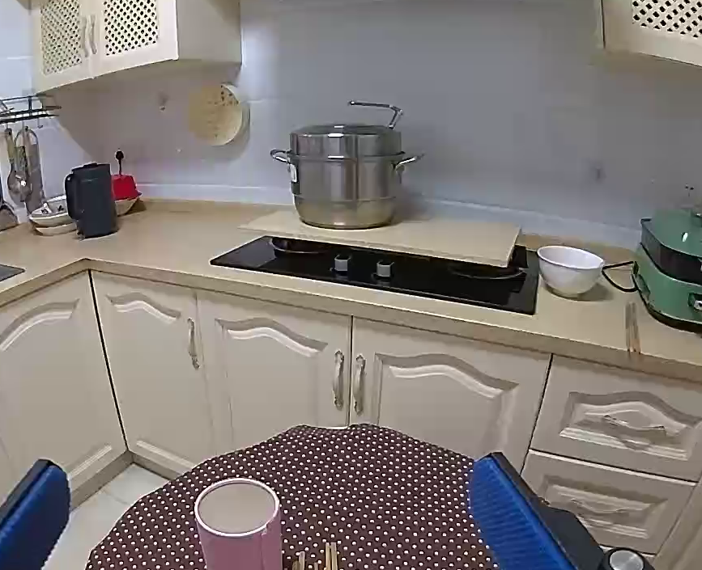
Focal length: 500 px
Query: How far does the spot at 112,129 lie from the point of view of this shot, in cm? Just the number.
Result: 185.9
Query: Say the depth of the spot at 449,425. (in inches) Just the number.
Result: 38.5
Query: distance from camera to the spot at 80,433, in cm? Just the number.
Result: 139.9
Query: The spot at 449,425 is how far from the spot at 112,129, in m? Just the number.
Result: 1.759
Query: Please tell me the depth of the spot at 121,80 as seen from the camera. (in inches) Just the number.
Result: 64.0
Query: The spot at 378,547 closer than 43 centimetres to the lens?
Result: no
